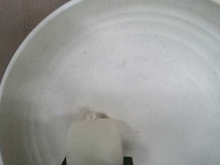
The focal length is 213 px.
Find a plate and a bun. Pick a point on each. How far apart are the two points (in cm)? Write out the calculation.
Plate: at (165, 72), depth ≈ 15.1 cm
Bun: at (94, 163), depth ≈ 13.2 cm
Offset across the image ≈ 7.6 cm
Depth offset = 15.1 - 13.2 = 1.9 cm
Total distance = √(offset across the image² + depth offset²) = √(7.6² + 1.9²) = 7.8 cm
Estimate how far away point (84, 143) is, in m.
0.14
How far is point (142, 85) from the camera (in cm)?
15.4
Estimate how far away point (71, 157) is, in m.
0.13
